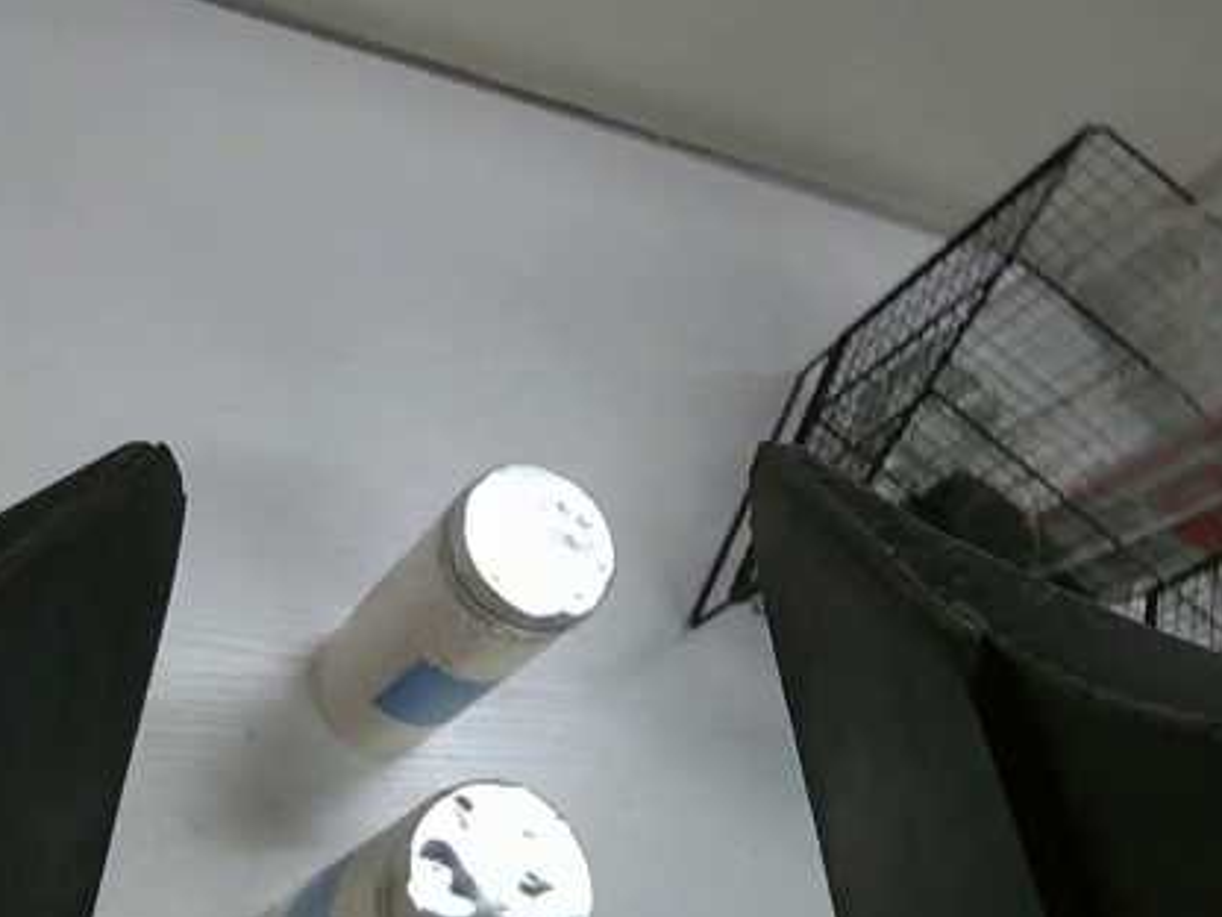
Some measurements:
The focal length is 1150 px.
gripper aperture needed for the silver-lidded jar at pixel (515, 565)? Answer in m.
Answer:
0.054 m.
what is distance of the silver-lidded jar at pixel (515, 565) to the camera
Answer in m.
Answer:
0.369 m.
